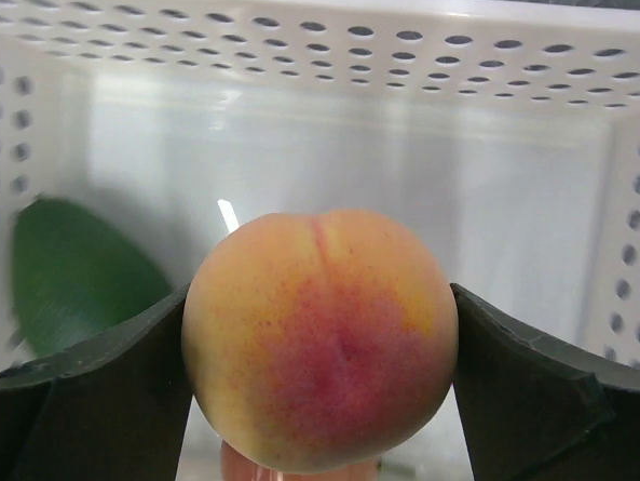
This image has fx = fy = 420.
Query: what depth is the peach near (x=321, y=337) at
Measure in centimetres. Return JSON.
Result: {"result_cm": 9.3}
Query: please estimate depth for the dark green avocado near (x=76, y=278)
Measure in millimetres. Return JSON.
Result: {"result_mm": 168}
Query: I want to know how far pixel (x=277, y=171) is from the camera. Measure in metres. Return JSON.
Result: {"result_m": 0.206}
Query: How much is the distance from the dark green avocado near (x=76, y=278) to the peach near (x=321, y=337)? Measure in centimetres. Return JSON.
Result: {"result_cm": 12.3}
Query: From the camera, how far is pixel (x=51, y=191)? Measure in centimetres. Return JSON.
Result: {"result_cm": 21.1}
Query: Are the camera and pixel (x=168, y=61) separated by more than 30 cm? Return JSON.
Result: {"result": false}
